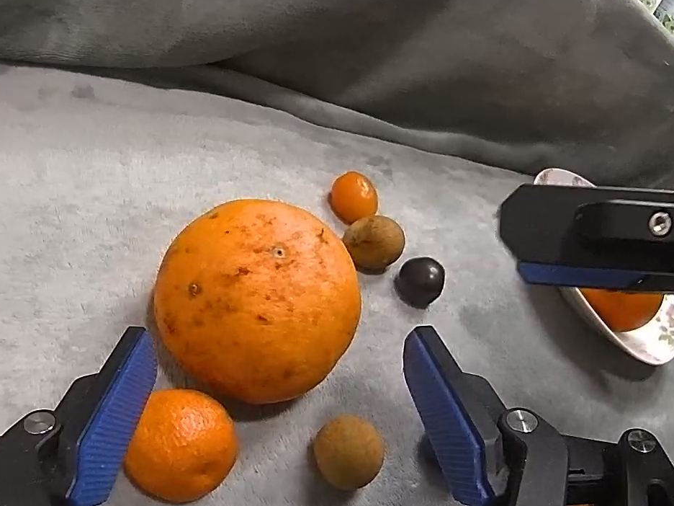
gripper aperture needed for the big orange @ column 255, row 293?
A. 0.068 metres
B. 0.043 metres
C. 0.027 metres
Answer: A
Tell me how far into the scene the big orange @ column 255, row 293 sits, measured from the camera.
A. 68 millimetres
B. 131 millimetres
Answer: B
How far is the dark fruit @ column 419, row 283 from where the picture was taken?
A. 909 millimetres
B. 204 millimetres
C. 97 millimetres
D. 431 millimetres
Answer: B
